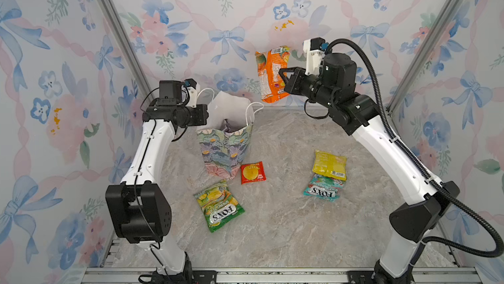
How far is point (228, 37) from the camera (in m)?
0.989
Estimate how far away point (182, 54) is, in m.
1.041
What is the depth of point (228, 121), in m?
1.037
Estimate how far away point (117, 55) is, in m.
0.972
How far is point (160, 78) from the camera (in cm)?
113.2
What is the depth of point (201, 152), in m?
0.883
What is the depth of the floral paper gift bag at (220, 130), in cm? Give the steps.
Edge pixels: (206, 168), (234, 92)
True span ~ 30.6 cm
Span in the image = sqrt((234 - 206)**2 + (168 - 92)**2) = 81 px
Focal length ~ 250 px
Distance = focal length * true span / span in the image = 250 * 30.6 / 81 = 94.4 cm
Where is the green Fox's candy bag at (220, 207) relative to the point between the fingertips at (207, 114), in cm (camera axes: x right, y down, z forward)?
4.4, 33.0, 1.0
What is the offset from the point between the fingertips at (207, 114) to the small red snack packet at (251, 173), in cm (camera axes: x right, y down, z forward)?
15.3, 22.5, 11.6
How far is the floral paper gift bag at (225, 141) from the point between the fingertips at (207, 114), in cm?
12.4
